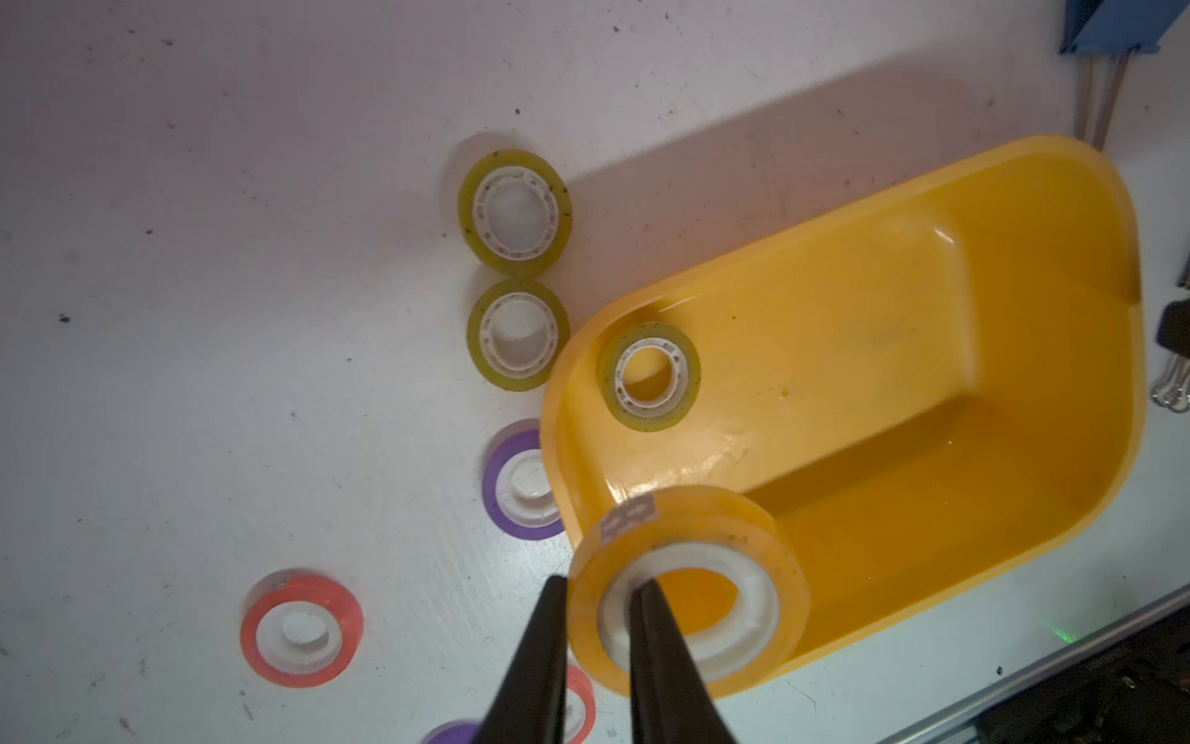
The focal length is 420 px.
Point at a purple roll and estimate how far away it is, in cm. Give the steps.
Pixel: (527, 515)
Edge pixels: (504, 442), (530, 539)
Span in pixels = √((530 - 504)² + (539 - 442)²) = 100 px
True span ≈ 4.9 cm
Depth = focal length · true span / span in pixels = 420 · 4.9 / 100 = 20.6 cm
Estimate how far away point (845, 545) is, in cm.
22.3
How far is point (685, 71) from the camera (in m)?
0.189
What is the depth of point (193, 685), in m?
0.212
